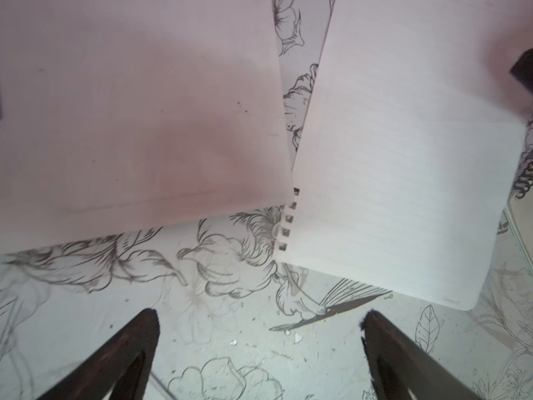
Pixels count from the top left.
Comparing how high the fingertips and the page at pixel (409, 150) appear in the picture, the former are lower.
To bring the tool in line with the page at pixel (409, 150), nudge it right.
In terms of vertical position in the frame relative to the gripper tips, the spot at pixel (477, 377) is further down.
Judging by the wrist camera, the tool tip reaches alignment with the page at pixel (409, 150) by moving up.
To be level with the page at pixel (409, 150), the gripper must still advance 12.9 cm.
